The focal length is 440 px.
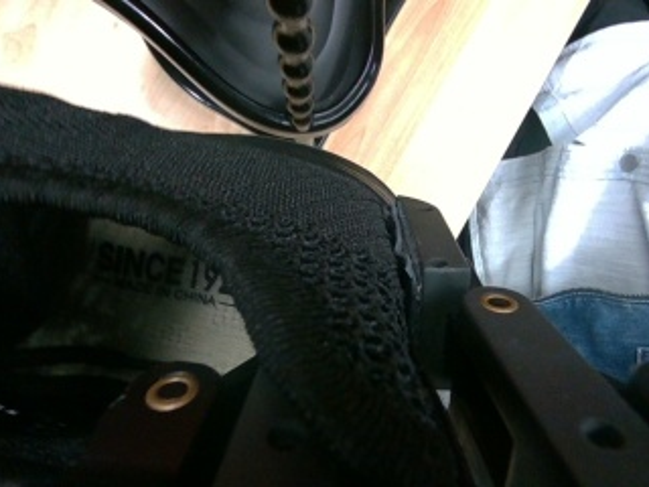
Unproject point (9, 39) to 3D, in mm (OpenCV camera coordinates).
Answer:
(-270, -175, 394)

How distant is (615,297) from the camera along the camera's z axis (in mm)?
383

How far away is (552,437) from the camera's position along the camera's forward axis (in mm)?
50

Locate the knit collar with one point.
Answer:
(329, 305)

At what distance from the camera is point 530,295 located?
46.2 cm

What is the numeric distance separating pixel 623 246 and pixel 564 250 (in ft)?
0.165

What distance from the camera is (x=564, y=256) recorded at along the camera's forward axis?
42.0 cm

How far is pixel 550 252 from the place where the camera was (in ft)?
1.392

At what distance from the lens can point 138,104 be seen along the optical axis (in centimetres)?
39.7

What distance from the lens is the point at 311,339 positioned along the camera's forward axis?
6.6 centimetres

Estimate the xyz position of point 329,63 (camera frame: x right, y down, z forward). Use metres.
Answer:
(0.004, -0.121, 0.297)

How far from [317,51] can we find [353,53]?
0.081 feet

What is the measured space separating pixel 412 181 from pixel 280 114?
0.160 metres

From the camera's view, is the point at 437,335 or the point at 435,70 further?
the point at 435,70

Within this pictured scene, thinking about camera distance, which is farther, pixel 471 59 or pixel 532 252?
pixel 532 252

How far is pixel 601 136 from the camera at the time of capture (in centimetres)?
40.1

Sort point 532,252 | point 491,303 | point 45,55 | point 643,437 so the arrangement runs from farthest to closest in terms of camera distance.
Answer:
point 532,252, point 45,55, point 491,303, point 643,437

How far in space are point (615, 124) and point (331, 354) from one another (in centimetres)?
45.2
